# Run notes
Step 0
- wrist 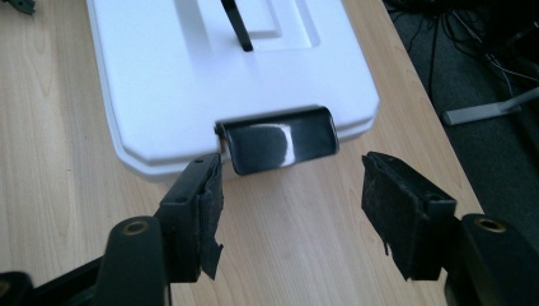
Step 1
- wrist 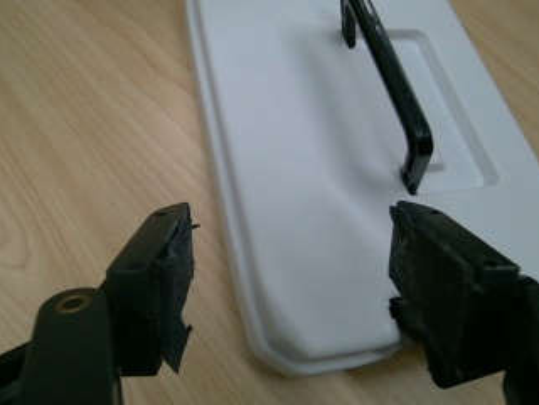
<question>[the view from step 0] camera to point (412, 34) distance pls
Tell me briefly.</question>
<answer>Point (412, 34) sits 1394 millimetres from the camera.</answer>
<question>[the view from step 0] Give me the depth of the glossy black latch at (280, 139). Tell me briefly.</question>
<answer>From the lens, the glossy black latch at (280, 139) is about 166 millimetres away.</answer>
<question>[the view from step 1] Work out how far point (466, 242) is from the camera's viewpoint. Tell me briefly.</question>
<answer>Seen from the camera, point (466, 242) lies at a depth of 77 millimetres.</answer>
